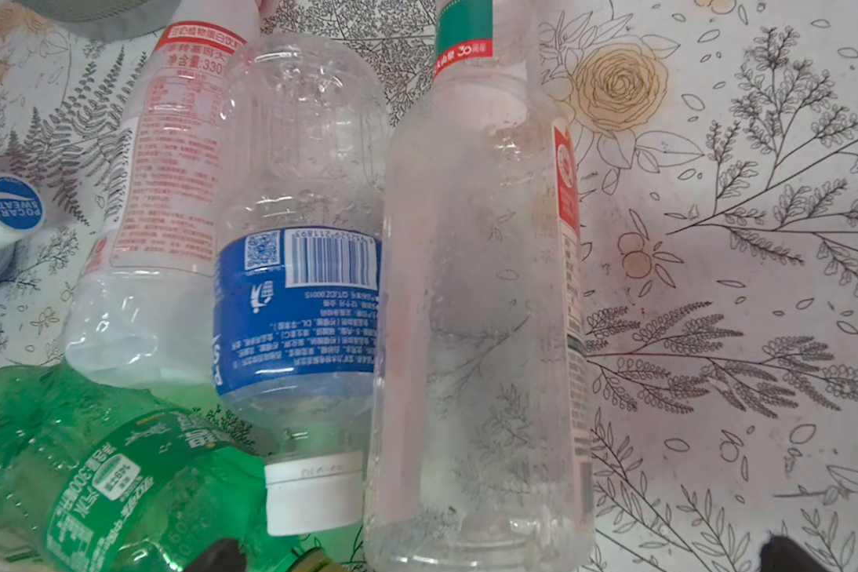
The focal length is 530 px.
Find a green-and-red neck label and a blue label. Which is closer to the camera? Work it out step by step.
Green-and-red neck label: at (467, 22), depth ≈ 18.8 cm
Blue label: at (299, 277), depth ≈ 16.6 cm
Compare the depths: 16.6 < 18.8
Answer: blue label
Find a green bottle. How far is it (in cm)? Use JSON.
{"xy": [96, 467], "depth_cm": 17.1}
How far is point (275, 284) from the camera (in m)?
0.165
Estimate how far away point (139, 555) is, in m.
0.161
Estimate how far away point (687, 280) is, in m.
0.193
